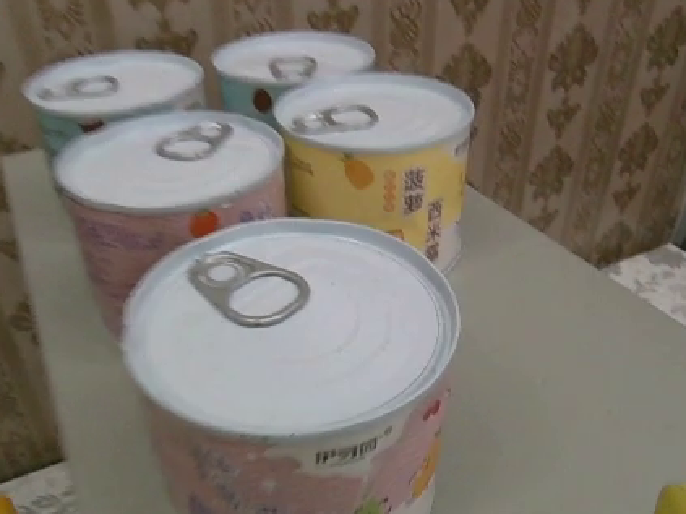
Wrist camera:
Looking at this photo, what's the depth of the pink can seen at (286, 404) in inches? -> It's about 4.7 in away.
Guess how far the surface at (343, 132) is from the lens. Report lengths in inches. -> 9.1 in, roughly.
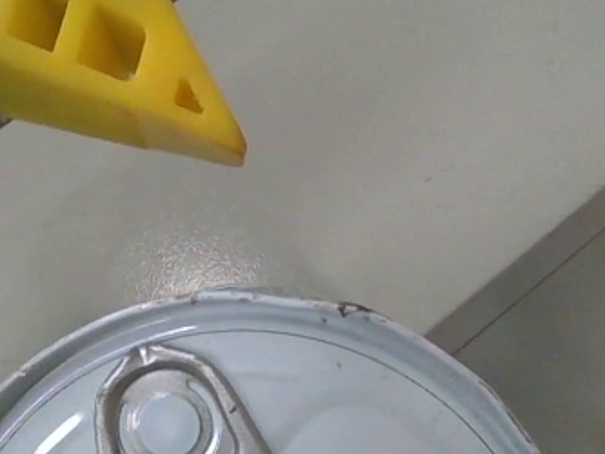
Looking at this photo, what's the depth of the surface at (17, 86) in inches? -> It's about 4.7 in away.
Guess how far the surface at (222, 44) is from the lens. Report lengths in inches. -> 11.5 in, roughly.
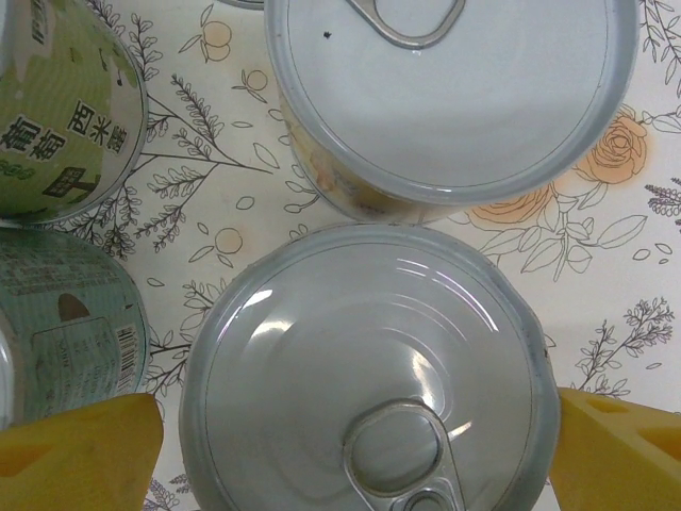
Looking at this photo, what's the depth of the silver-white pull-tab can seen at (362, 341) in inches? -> It's about 3.1 in away.
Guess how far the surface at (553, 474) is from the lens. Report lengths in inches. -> 3.5 in, roughly.
